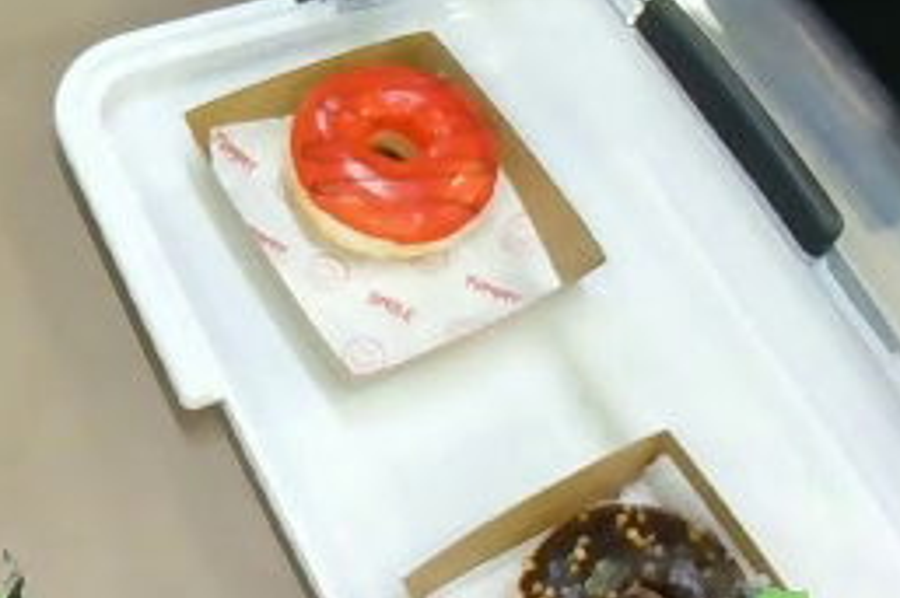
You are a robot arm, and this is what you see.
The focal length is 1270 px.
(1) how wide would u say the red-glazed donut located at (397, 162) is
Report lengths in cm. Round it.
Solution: 9 cm
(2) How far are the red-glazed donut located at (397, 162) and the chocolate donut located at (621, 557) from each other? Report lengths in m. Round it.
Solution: 0.19 m
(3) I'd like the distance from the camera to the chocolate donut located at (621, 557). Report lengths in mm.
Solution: 448 mm
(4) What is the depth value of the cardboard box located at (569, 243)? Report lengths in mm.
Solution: 534 mm
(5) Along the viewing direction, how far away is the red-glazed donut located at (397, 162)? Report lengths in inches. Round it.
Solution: 21 in
